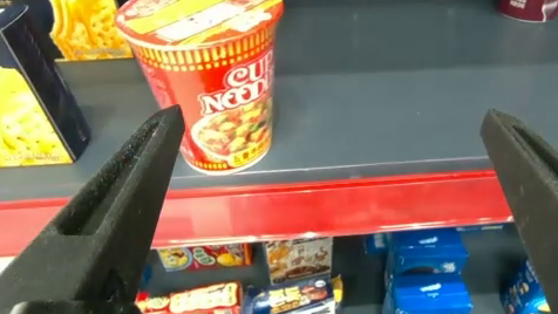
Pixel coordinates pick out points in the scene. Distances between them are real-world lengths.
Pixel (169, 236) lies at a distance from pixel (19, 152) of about 4.8 in.
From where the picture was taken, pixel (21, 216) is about 11.1 in away.
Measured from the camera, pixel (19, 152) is 11.2 in away.
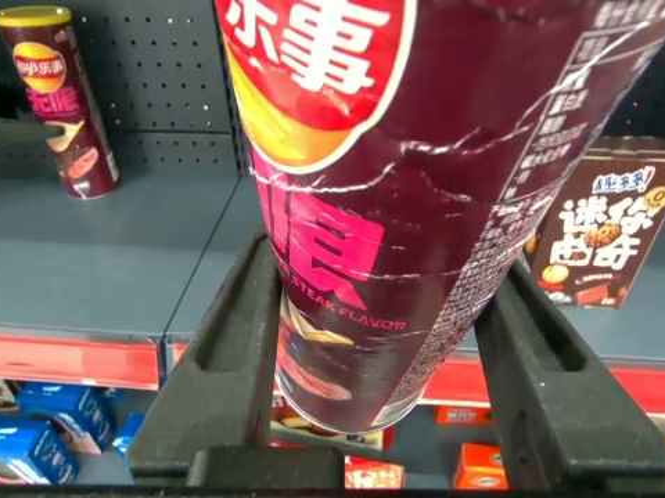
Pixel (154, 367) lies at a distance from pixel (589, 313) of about 15.0 in.
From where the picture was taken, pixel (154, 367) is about 15.2 in away.
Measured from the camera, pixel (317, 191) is 2.6 in away.
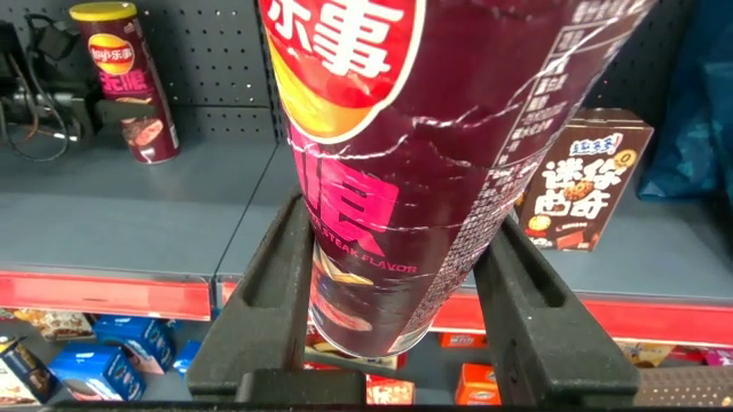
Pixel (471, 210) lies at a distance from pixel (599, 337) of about 1.4 in.
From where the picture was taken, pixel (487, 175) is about 2.5 in away.
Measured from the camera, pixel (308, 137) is 2.6 in away.
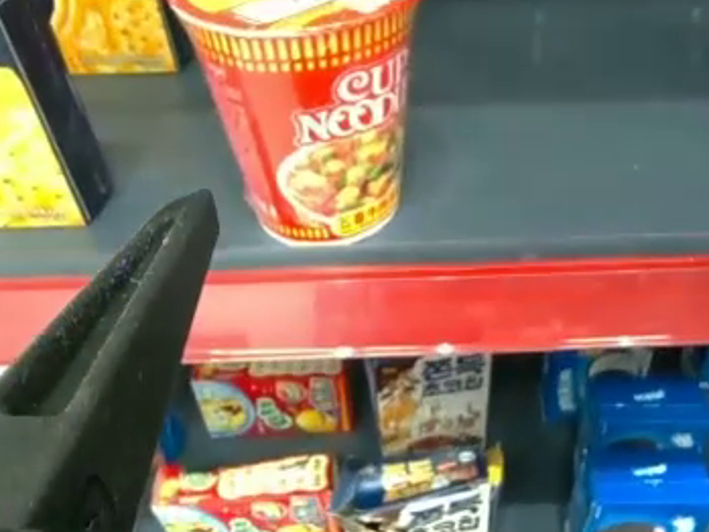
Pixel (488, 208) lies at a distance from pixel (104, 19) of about 10.6 in.
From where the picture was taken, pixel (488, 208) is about 12.2 in away.
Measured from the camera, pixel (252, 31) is 9.1 in away.
